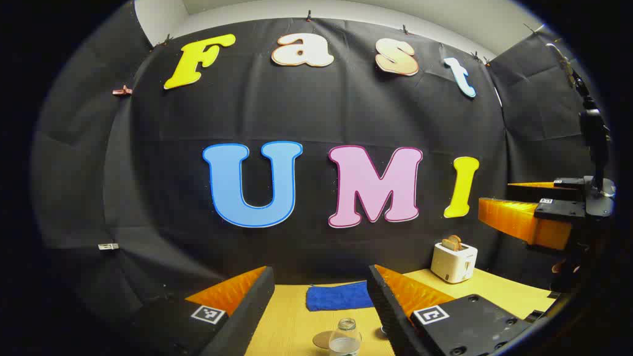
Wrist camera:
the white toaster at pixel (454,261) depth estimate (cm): 58.6
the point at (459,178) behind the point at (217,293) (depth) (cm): 60.3
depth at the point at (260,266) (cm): 65.4
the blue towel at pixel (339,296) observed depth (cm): 62.3
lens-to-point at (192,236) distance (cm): 61.4
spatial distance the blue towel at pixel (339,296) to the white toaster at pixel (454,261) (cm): 49.2
